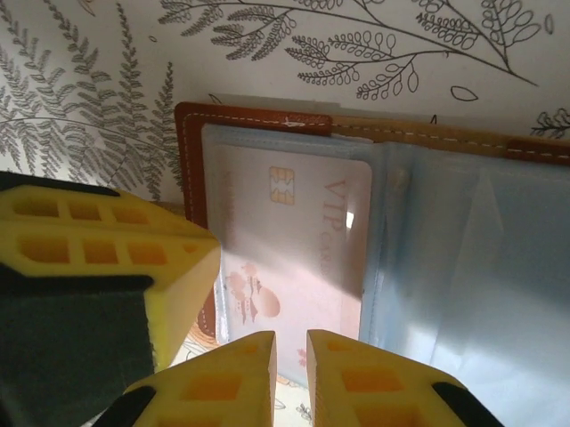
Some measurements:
depth from camera for the spot at pixel 522,68
A) 0.13 metres B) 0.21 metres C) 0.35 metres D) 0.08 metres
D
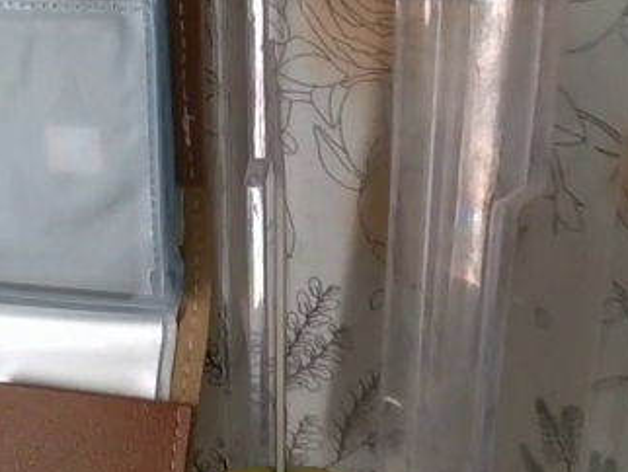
depth from camera for the spot at pixel 223,197
A) 0.07 metres B) 0.03 metres C) 0.15 metres D) 0.31 metres
C
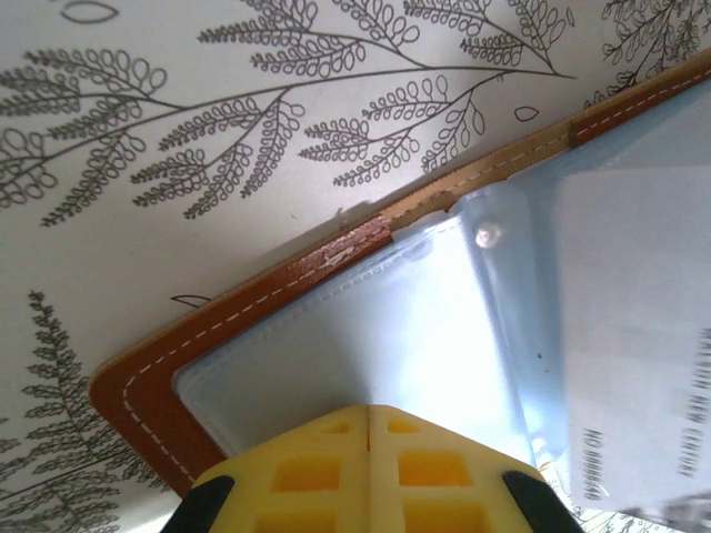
depth from camera for the spot at pixel 471,19
A) 0.17 metres B) 0.08 metres
B
